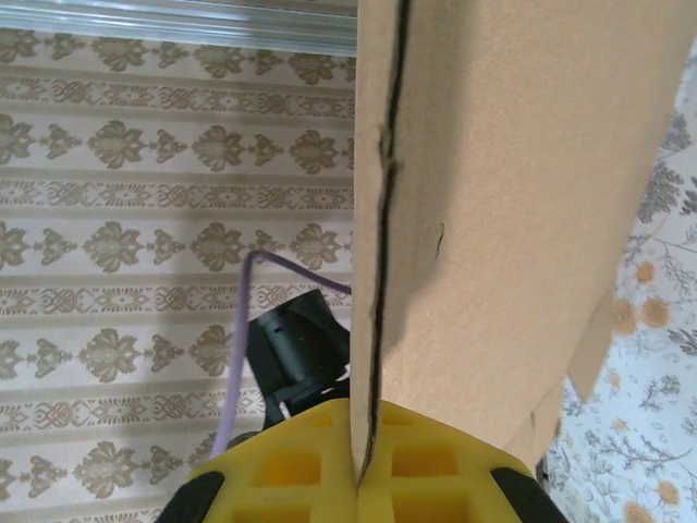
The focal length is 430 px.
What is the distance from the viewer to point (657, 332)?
1.296 ft

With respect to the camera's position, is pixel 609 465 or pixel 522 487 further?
pixel 609 465

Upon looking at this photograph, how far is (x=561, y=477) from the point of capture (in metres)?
0.53

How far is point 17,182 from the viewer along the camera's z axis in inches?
21.54

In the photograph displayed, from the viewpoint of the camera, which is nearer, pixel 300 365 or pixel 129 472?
pixel 300 365

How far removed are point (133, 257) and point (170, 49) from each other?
0.994ft

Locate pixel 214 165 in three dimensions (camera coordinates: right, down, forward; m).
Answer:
(-0.195, -0.136, 0.600)

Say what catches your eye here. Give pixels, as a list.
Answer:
- paper box [490,217]

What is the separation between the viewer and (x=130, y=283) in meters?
0.56

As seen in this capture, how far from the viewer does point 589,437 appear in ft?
1.57

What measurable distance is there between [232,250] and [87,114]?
26.8cm

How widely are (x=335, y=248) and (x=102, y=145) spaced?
1.143 feet

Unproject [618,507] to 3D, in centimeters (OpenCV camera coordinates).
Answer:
(28.0, 25.8, 44.1)

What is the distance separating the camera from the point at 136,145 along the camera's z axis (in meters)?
0.58

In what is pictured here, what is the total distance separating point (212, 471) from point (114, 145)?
0.62 metres

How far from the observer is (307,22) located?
617 millimetres

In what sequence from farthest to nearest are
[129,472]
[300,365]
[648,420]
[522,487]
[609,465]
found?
1. [129,472]
2. [609,465]
3. [648,420]
4. [300,365]
5. [522,487]

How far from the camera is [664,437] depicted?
38.9cm
